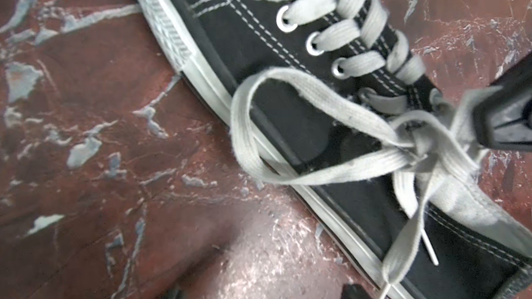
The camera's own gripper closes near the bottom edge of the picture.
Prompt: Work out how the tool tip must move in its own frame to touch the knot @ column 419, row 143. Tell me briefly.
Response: It's 6.1 centimetres right, 3.3 centimetres up and 3.7 centimetres forward.

